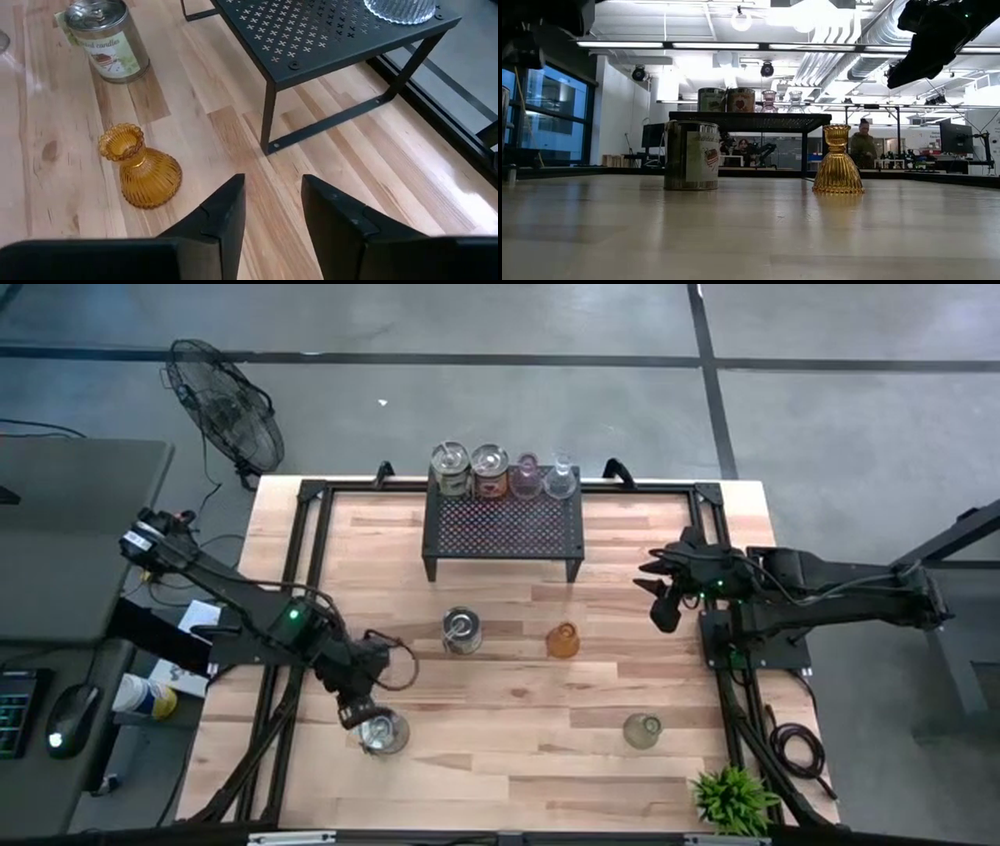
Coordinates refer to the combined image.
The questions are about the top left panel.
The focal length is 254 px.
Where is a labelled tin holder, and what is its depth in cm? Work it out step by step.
Pixel: (101, 38)
Endpoints: (88, 53), (132, 21)
Size in pixels = √((132 - 88)² + (53 - 21)²) = 54 px
Physical size ≈ 7.1 cm
Depth = focal length · physical size / size in pixels = 254 · 7.1 / 54 = 33.4 cm
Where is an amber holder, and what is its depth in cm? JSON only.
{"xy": [141, 166], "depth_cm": 24.2}
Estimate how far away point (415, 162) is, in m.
0.314
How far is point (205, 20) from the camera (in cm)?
45.4
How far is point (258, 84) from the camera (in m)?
0.376
